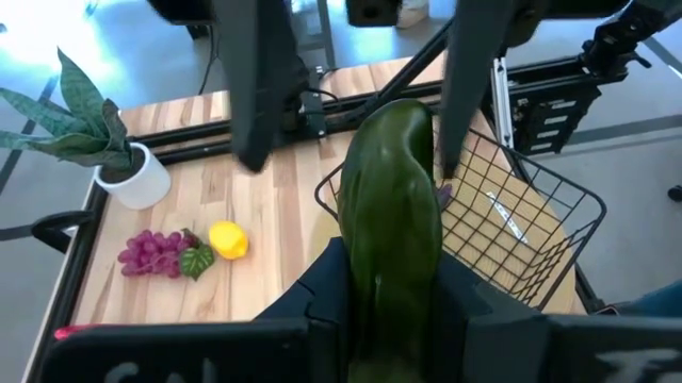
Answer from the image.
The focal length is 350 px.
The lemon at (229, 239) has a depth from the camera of 51.5 centimeters.
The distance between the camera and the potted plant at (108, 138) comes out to 50.8 centimeters.
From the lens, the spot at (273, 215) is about 58.3 centimeters away.
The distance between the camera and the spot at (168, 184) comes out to 63.8 centimeters.
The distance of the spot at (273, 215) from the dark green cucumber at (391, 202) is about 52.2 centimeters.
